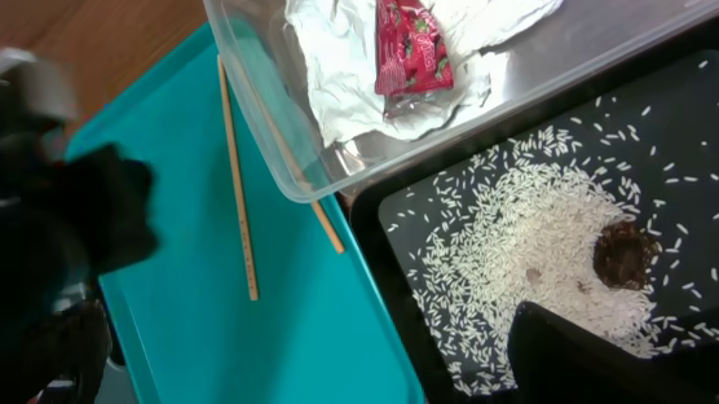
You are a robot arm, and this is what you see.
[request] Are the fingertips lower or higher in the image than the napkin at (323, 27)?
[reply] lower
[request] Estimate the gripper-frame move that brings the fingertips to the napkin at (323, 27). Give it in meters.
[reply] 0.012 right, 0.033 up, 0.298 forward
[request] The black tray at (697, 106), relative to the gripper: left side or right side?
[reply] right
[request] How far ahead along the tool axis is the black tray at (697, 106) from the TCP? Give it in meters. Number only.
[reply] 0.182
